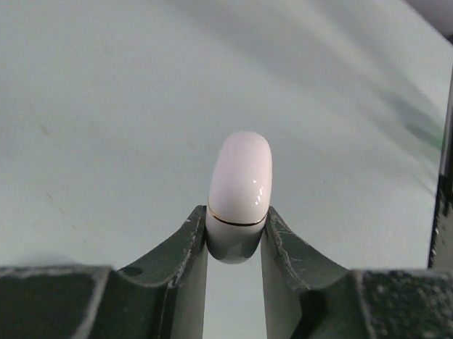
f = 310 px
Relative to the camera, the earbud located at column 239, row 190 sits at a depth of 4.4 in.
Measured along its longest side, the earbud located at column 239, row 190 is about 2.1 in.
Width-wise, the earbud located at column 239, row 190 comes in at 0.9 in.
